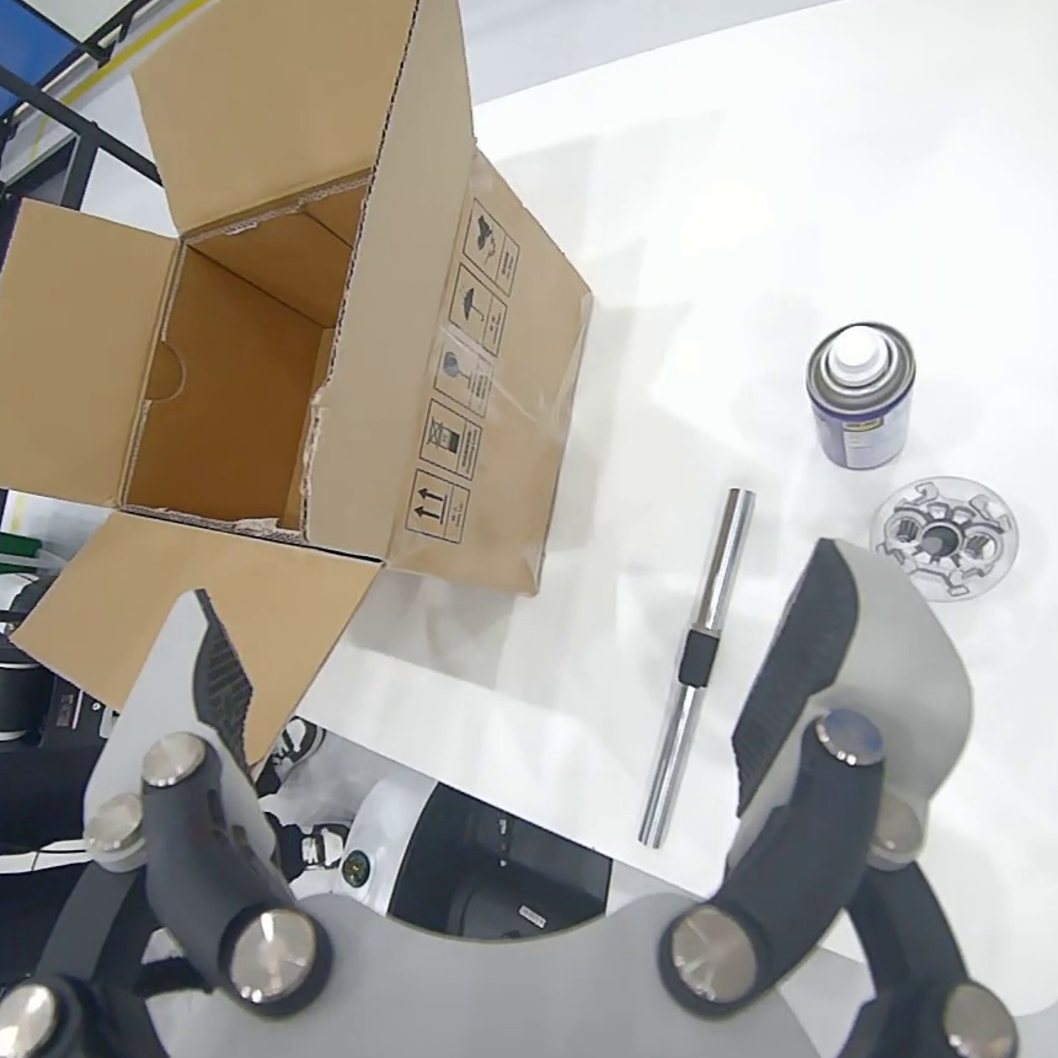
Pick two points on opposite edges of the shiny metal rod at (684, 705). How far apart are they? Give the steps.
True size ≈ 22.1 cm
Opposite edges: (648, 845), (740, 489)
Size in the image = √((740 − 648)² + (845 − 489)²) = 368 px
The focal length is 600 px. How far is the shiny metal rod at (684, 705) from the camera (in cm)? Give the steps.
Depth = focal length × true size / size in the image = 600 × 22.1 / 368 = 36.0 cm
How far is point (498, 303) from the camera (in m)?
0.339
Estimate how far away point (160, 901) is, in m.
0.069
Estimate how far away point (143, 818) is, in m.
0.077
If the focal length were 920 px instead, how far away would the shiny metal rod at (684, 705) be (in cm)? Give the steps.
Depth = focal length × true size / size in the image = 920 × 22.1 / 368 = 55.2 cm
